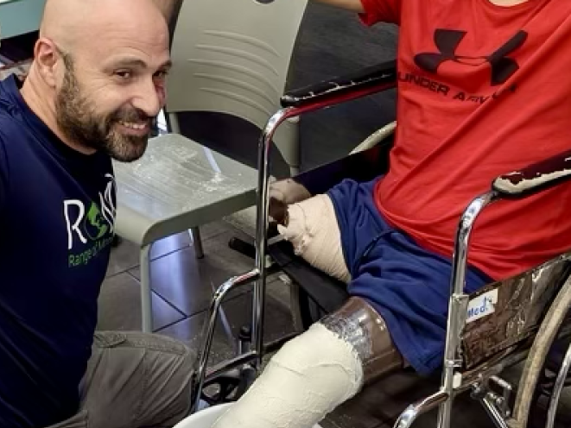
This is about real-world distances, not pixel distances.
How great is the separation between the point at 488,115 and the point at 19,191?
2.85 ft

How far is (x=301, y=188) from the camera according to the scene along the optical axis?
75.4 inches

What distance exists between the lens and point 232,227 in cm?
297

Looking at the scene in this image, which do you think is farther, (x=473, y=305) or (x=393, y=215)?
(x=393, y=215)

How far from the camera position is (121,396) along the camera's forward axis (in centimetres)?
172

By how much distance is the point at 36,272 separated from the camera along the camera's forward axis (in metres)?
1.32

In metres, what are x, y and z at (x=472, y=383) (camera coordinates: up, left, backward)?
(-0.28, -0.31, -1.58)

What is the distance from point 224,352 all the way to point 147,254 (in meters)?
0.50

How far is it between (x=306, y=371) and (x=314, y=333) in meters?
0.07

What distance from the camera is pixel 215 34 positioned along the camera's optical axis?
2355 millimetres

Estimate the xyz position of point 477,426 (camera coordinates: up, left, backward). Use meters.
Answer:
(-0.48, -0.43, -2.14)

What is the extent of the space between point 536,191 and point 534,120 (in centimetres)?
27

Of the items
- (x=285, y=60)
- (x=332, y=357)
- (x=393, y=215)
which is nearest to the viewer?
(x=332, y=357)

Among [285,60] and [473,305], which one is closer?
[473,305]

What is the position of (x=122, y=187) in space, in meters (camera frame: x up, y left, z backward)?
(0.06, 0.38, -2.11)

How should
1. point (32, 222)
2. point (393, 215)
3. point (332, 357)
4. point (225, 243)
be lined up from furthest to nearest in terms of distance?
point (225, 243) > point (393, 215) > point (332, 357) > point (32, 222)

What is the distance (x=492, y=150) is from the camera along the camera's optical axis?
5.53ft

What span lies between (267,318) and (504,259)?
0.99 meters

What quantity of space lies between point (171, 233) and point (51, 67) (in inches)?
29.5

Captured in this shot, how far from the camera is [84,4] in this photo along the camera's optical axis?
4.25ft

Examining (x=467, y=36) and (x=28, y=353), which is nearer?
(x=28, y=353)

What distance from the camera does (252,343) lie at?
1979mm

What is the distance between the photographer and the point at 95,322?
1.52m
